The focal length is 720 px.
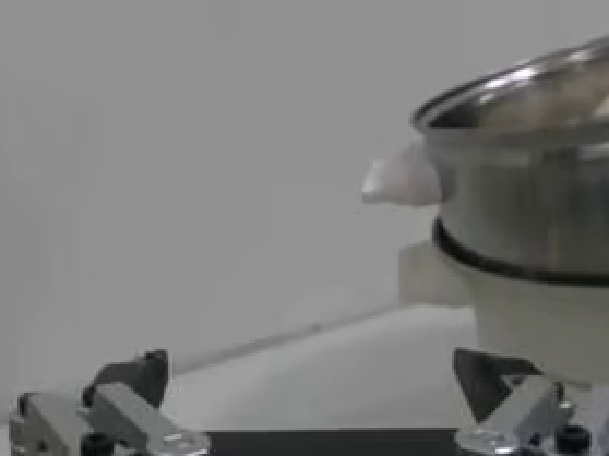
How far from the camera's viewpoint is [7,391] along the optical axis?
71.9 centimetres

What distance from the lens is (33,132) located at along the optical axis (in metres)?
0.660

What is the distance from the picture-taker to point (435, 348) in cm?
62.4

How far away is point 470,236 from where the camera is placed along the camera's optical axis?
373 millimetres

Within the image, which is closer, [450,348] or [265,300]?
[450,348]

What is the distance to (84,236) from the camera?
0.689 metres

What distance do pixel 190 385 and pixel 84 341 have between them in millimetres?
121

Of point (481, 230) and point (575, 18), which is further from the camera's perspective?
point (575, 18)

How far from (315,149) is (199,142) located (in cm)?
11.1

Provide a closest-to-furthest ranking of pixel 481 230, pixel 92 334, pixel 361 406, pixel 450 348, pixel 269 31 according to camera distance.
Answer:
1. pixel 481 230
2. pixel 361 406
3. pixel 450 348
4. pixel 269 31
5. pixel 92 334

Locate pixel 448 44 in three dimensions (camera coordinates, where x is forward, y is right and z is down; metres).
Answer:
(0.679, 0.135, -0.173)

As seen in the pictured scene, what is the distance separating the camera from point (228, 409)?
2.036 ft

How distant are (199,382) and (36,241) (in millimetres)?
209

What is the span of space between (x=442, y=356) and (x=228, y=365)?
0.216 metres

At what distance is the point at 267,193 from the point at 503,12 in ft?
0.918

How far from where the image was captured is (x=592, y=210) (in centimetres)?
30.4

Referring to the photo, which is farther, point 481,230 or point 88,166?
point 88,166

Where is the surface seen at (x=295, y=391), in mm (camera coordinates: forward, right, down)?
(619, -8, 139)

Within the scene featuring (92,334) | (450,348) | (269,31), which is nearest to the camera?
(450,348)

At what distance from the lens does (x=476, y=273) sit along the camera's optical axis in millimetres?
365

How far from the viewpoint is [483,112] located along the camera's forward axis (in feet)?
1.584

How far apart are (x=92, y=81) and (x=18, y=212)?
14.5 centimetres

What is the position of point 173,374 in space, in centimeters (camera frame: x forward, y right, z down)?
(73.2, -13.4, 14.8)
